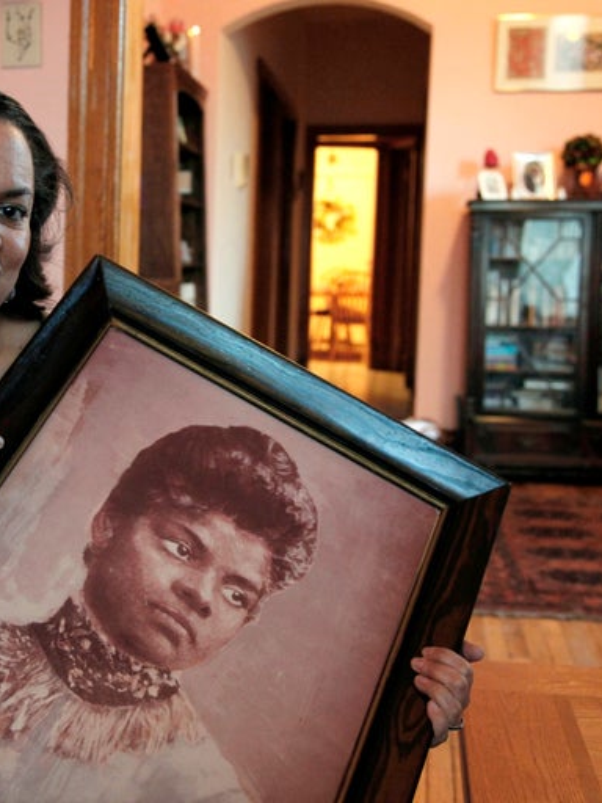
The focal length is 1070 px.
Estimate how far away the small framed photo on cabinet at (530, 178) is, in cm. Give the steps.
Endpoints: (533, 152), (533, 199)
Actual size ≈ 25.6 cm
Apparent size = 199 - 152 = 47 px
Distance = focal length * actual size / apparent size = 1070 * 25.6 / 47 = 582.8 cm
